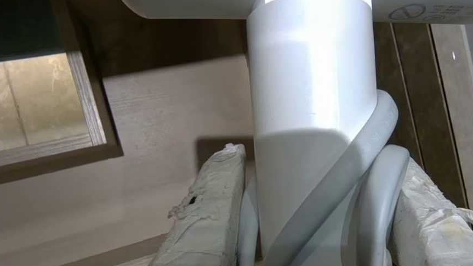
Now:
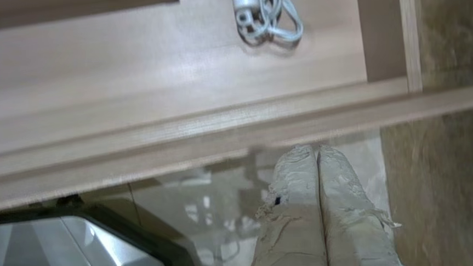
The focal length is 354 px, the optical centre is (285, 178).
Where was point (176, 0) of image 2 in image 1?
[121, 155]
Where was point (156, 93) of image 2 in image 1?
[107, 228]
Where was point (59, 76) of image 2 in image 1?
[20, 224]
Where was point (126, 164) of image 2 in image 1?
out of view
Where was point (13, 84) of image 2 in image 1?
out of view
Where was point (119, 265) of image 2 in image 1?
out of view
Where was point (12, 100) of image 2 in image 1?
out of view
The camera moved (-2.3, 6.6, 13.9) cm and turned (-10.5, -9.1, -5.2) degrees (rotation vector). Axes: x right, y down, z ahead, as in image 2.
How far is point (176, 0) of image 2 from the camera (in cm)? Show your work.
In image 1: (121, 155)
Lens distortion: small
Without the rotation = (121, 155) rotated by (10.5, 9.1, 5.2) degrees = (187, 79)
Shift in y = 79 − 0 = 79 px
Pixels from centre = 79 − 178 = -99 px
Depth = (focal length × move down − pixels from centre × move ahead) / shift = (354 × 6.6 − (-99) × 13.9) / 79 = (2336.4 − (-1376.1)) / 79 = 3712.5 / 79 = 47.0 cm
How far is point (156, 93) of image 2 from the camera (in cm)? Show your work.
In image 1: (107, 228)
Lens distortion: small
Without the rotation = (107, 228) rotated by (10.5, 9.1, 5.2) degrees = (173, 149)
Shift in y = 149 − 93 = 56 px
Pixels from centre = 149 − 178 = -29 px
Depth = (focal length × move down − pixels from centre × move ahead) / shift = (354 × 6.6 − (-29) × 13.9) / 56 = (2336.4 − (-403.1)) / 56 = 2739.5 / 56 = 48.9 cm
